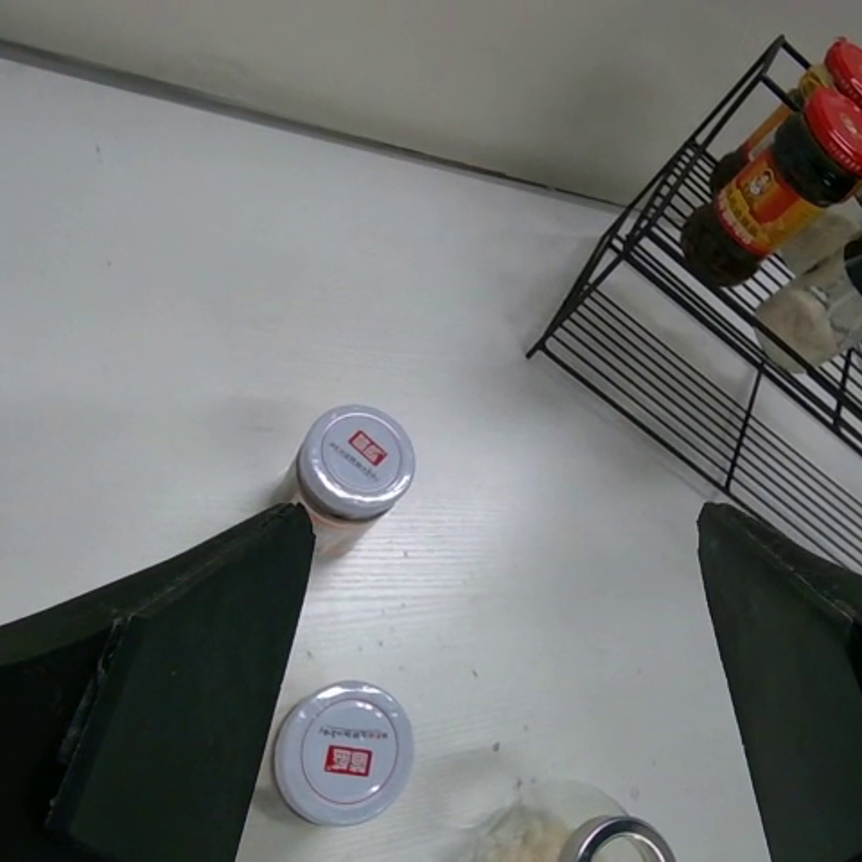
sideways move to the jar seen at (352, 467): left: 8.7 centimetres
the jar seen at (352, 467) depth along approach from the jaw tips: 14.0 centimetres
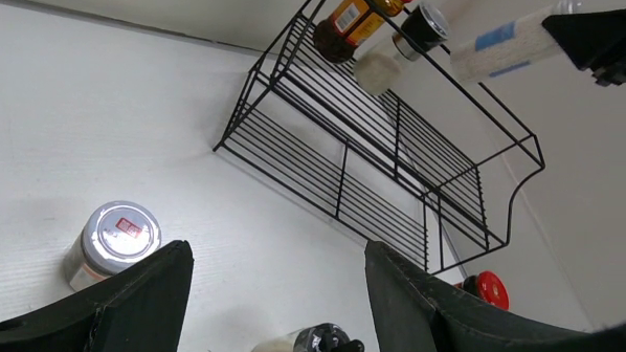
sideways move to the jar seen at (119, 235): left: 13.5 centimetres
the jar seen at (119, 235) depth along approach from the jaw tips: 10.8 centimetres
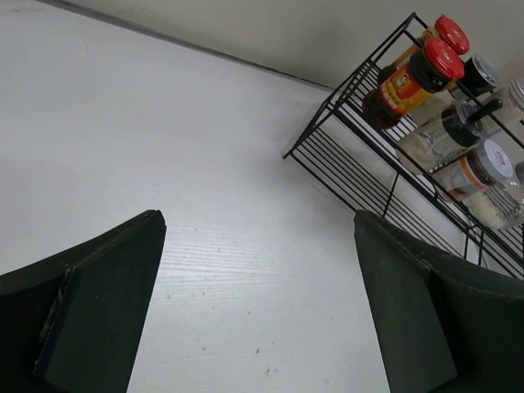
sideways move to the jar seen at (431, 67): right: 20.8 centimetres
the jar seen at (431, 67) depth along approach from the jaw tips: 31.0 centimetres
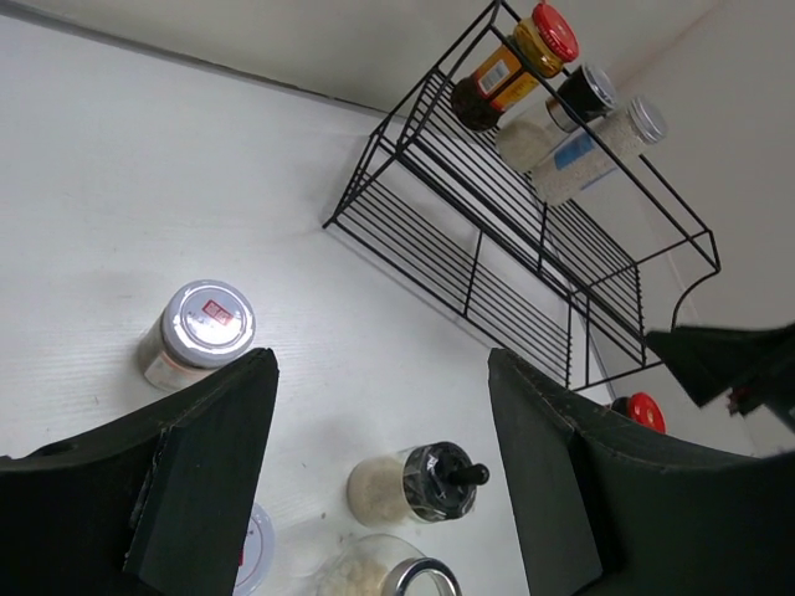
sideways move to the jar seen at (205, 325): left: 12.6 centimetres
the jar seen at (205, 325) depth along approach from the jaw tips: 11.5 centimetres
